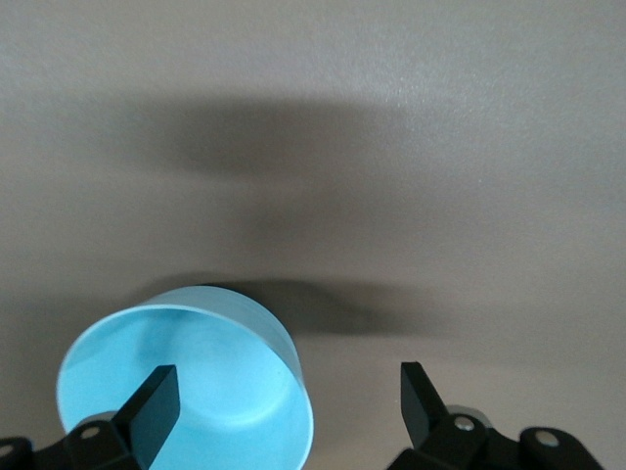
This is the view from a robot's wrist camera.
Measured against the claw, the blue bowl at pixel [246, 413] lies left.
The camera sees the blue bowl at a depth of 8.8 inches.
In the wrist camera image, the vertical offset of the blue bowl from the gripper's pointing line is 2.0 inches down.
